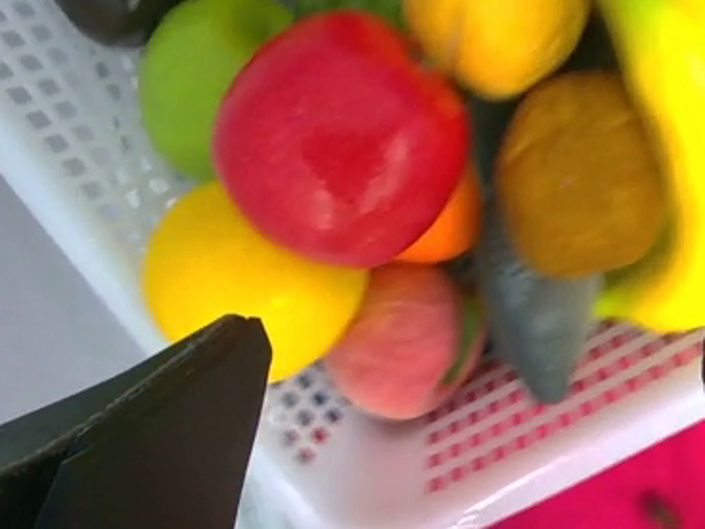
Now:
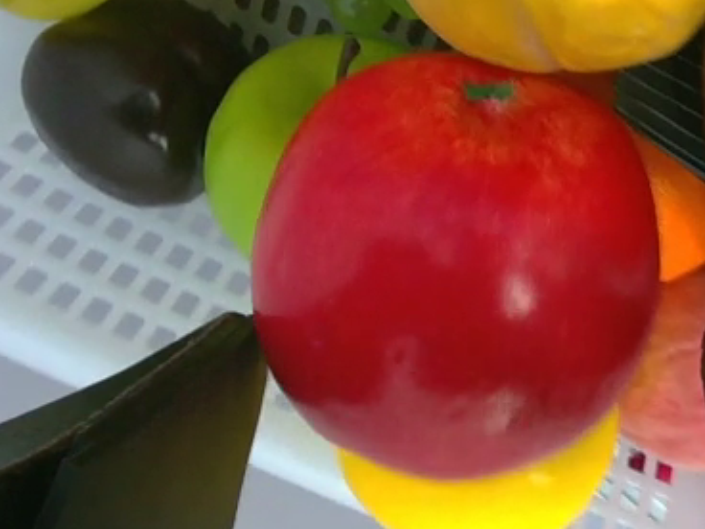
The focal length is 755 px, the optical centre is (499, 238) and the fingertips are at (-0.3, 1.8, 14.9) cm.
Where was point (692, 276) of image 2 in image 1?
[429, 268]
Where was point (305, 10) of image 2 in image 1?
out of view
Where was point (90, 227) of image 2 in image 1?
[21, 17]
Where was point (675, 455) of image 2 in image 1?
[359, 384]
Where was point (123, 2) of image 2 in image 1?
out of view
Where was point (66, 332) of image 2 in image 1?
out of view
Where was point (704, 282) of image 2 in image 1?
[434, 275]
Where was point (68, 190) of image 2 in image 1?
out of view
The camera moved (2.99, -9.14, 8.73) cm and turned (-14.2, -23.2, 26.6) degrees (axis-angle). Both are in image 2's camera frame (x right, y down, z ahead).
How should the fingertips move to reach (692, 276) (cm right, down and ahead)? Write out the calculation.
Match in image 1: (429, 268)
Lens distortion: small
Corrected for the turn = (429, 268) rotated by (14.2, 23.2, -26.6) degrees = (711, 36)
Parallax in y = 36 - 276 = -240 px
Pixels from centre = 36 - 238 = -202 px
Depth = (focal length * move down - pixels from centre * move ahead) / parallax = (755 * (-9.14) - (-202) * 8.73) / (-240) = (-6900.7 - (-1763.46)) / (-240) = -5137.24 / (-240) = 21.4 cm
Right of the camera = (x - centre x) * depth / focal length = (692 - 499) * 21.4 / 755 = 5.5 cm
Down from the camera = (y - centre y) * depth / focal length = (276 - 238) * 21.4 / 755 = 1.1 cm
Offset = (right, down, depth) - fingertips = (5.5, 1.1, 21.4) - (-0.3, 1.8, 14.9) = (5.8, -0.7, 6.5) cm
Would the fingertips close on that exact spot? no
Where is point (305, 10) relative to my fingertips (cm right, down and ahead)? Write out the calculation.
Match in image 1: out of view, so can't triangulate
Depth by eye: about 24.3 cm
Right of the camera = (x - centre x) * depth / focal length = (305 - 499) * 24.3 / 755 = -6.2 cm
Down from the camera = (y - centre y) * depth / focal length = (10 - 238) * 24.3 / 755 = -7.3 cm
Offset = (right, down, depth) - fingertips = (-6.2, -7.3, 24.3) - (-0.3, 1.8, 14.9) = (-5.9, -9.1, 9.4) cm
Would the fingertips close on that exact spot? no
